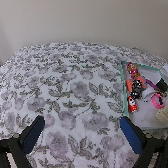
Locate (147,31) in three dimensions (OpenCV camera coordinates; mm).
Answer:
(428, -362, 433)

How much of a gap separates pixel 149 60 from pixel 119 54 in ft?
0.713

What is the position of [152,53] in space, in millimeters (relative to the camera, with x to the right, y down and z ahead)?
(523, -246, 522)

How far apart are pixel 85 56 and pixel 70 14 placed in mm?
335

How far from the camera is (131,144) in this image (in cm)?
7.0

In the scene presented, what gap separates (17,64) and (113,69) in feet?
1.898

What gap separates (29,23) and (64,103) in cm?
74.2

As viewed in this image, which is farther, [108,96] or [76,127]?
[108,96]

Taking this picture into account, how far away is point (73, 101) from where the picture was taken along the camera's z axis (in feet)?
0.958

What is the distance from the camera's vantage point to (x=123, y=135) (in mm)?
210

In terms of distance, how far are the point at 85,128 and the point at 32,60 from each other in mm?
493

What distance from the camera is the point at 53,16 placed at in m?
0.499

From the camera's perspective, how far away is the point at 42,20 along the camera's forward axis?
0.521 metres

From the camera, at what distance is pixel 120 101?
0.284m

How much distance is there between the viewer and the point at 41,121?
0.310 feet

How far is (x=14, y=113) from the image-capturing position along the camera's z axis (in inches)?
10.18

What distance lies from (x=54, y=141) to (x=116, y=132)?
0.174m

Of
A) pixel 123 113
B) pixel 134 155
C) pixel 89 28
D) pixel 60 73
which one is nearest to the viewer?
pixel 134 155

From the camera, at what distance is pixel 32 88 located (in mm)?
338

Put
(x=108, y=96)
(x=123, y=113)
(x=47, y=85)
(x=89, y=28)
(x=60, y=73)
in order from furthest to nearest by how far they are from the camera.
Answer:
(x=89, y=28), (x=60, y=73), (x=47, y=85), (x=108, y=96), (x=123, y=113)

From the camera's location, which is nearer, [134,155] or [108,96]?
[134,155]

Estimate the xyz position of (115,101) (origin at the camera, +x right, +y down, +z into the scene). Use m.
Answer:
(0.102, 0.057, 0.285)
